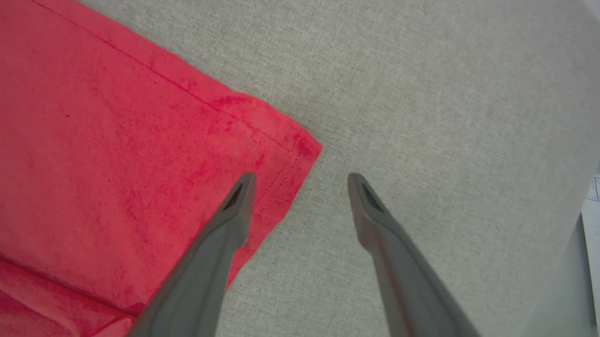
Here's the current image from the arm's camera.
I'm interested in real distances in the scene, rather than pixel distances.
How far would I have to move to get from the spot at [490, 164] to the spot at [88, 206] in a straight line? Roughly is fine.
About 28 centimetres apart.
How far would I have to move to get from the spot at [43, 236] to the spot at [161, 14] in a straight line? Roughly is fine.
About 16 centimetres apart.
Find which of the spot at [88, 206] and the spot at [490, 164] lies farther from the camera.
Probably the spot at [490, 164].
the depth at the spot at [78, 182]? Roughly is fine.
13 centimetres, roughly.
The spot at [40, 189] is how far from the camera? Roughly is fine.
I'd say 13 centimetres.
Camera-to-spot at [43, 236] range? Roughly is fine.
14 centimetres.
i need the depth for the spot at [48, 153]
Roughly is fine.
Approximately 13 centimetres.
